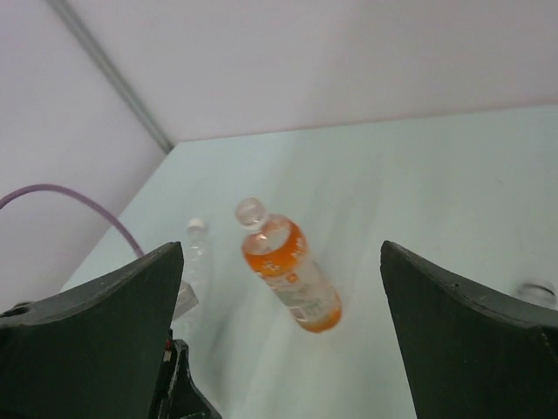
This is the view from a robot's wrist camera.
Operator: Would moving the gripper 0.039 m in its pointing direction leave it still before the orange-tinted bottle? True or false?
Robot: True
Operator: How far is the orange-tinted bottle displaced sideways from the gripper fingers?
Robot: It's 0.006 m left.
